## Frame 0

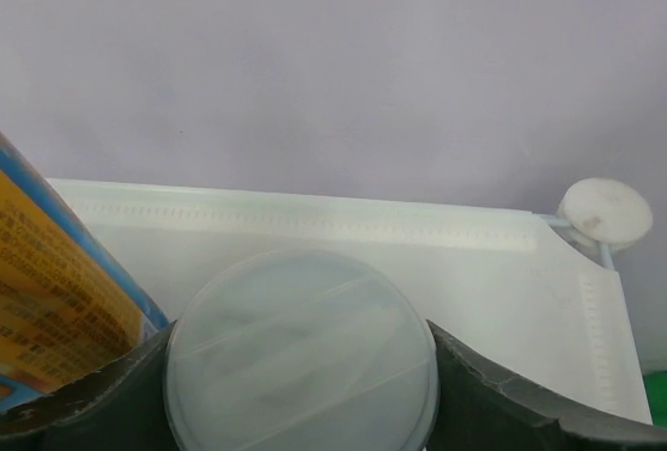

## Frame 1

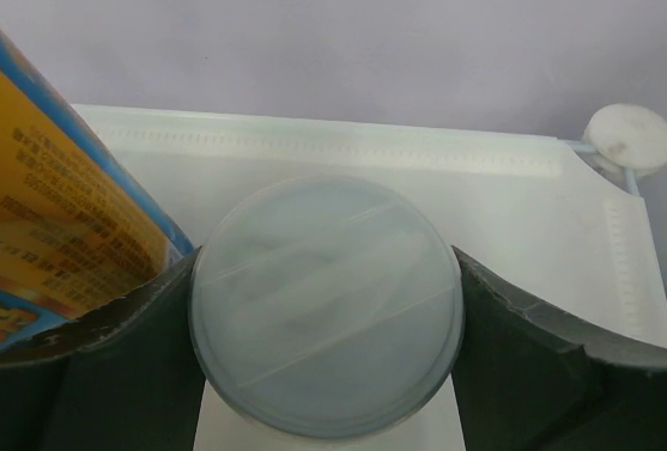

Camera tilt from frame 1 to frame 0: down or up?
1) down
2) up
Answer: 2)
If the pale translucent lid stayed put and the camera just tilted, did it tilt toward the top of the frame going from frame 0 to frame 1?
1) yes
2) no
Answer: 2)
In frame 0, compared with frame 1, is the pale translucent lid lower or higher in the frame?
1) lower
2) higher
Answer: 1)
